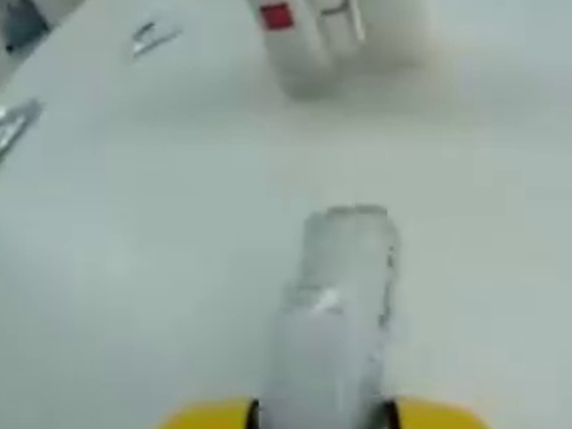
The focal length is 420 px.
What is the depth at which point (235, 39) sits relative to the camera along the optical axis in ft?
0.96

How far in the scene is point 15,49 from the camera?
324.3 centimetres

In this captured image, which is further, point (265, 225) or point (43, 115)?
point (43, 115)

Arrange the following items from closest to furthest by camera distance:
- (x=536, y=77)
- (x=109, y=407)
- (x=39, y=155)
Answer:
(x=109, y=407) < (x=536, y=77) < (x=39, y=155)

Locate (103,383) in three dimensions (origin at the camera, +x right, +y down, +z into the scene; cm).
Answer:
(-8.0, 7.3, 15.9)

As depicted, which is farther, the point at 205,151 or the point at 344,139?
the point at 205,151

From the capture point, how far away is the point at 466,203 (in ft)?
0.51

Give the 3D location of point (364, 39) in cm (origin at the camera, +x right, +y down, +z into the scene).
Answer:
(4.1, -9.5, 21.1)

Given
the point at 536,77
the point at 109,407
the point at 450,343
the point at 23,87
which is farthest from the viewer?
the point at 23,87

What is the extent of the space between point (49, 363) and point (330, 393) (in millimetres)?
151

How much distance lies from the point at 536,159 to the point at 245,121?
5.90 inches

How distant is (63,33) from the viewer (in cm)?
50.4

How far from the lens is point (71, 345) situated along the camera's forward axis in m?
0.18

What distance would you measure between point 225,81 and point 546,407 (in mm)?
246

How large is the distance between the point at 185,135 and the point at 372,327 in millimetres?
169

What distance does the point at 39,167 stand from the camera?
28.5 cm

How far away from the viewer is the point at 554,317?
0.386 ft

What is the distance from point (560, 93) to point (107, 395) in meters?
0.25

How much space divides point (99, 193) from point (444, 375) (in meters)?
0.21

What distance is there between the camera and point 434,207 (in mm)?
159

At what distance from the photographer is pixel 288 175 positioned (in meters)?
0.19

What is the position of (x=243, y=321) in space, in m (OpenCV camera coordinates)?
(-0.016, 0.041, 0.157)

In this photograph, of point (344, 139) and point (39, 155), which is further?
point (39, 155)
